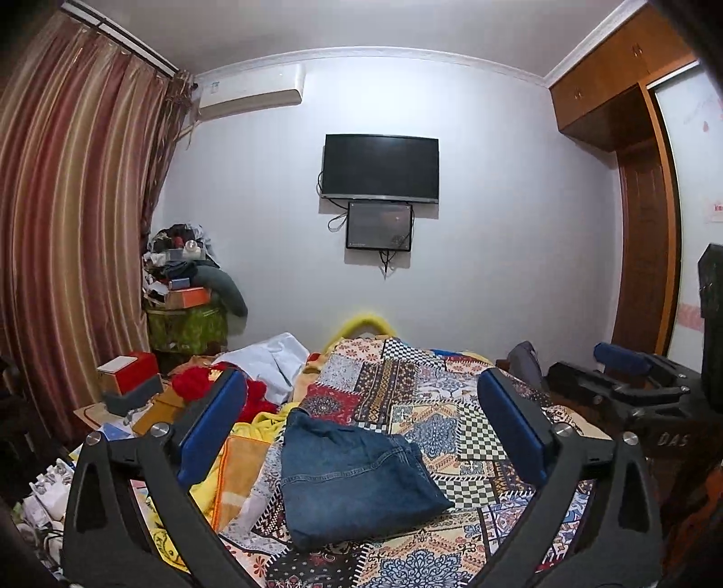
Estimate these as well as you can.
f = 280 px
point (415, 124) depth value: 1.64 m
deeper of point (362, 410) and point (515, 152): point (515, 152)
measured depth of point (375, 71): 1.58 m
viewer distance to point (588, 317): 1.76 m
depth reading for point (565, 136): 1.56 m
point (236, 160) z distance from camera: 1.74 m
